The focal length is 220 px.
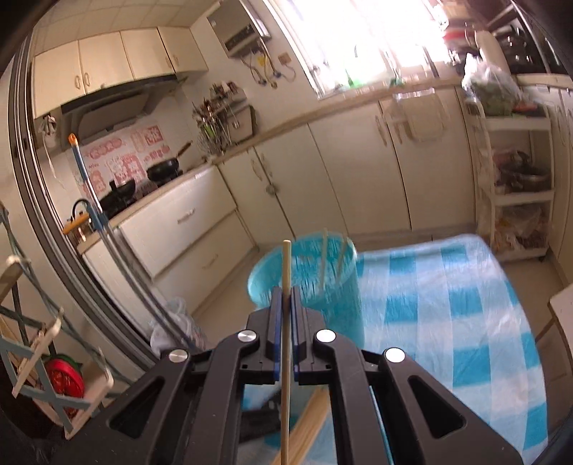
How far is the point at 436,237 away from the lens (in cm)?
96.2

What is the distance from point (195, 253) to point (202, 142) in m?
1.15

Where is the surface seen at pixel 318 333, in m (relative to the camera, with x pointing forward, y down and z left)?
(0.079, 0.036, -0.012)

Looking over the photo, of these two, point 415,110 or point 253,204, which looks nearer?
point 415,110

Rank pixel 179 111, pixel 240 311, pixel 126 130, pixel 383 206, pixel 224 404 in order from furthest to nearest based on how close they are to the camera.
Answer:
pixel 179 111, pixel 126 130, pixel 240 311, pixel 383 206, pixel 224 404

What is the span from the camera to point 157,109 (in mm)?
1483

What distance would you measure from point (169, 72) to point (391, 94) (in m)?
1.59

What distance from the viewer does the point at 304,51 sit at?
1140 millimetres

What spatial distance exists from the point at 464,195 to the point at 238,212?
1.40 m

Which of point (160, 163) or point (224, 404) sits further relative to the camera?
point (160, 163)

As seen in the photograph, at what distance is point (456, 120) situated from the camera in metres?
0.60

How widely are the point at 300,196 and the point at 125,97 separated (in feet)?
4.53

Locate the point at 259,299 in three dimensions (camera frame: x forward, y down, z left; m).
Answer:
(0.241, 0.067, 0.030)

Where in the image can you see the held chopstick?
(285, 321)

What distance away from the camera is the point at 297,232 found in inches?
55.40

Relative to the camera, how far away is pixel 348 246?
0.810ft

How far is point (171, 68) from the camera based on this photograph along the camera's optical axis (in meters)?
1.16

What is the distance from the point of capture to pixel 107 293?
805 millimetres

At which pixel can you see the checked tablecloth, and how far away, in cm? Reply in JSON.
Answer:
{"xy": [465, 304], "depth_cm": 24.2}

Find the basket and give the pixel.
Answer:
[322, 286]
